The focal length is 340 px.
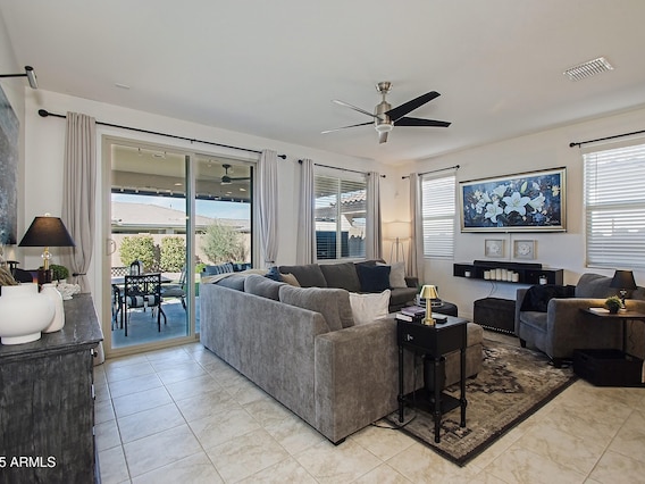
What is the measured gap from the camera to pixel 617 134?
3918 millimetres

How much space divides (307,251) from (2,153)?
3.65m

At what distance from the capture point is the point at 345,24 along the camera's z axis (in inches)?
92.6

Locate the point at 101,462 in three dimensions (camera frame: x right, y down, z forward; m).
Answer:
(-1.33, 1.33, 2.09)

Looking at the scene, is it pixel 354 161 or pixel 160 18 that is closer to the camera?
pixel 160 18

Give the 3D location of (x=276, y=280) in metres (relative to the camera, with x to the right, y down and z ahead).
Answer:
(-0.53, 0.44, 3.93)

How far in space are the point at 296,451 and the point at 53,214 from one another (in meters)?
3.38

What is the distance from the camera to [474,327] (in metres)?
2.96

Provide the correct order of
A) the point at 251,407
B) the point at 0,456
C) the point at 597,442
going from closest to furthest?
1. the point at 0,456
2. the point at 597,442
3. the point at 251,407

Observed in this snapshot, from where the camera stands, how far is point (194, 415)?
2621mm

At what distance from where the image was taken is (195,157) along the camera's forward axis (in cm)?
452

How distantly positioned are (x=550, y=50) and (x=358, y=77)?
1566 millimetres

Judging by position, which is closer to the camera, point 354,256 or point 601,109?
point 601,109

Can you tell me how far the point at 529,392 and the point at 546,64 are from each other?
9.25 feet

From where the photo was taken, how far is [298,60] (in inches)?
112

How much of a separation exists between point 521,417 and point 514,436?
279 mm

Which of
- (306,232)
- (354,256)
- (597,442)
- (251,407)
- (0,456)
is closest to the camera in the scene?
(0,456)

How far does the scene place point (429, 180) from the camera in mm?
6193

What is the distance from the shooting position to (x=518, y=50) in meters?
2.60

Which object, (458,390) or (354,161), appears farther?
(354,161)

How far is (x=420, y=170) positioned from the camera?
6333 mm

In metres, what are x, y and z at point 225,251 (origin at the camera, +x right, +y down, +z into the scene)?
(-1.37, 0.14, 4.84)

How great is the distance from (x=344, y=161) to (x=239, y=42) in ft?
11.6
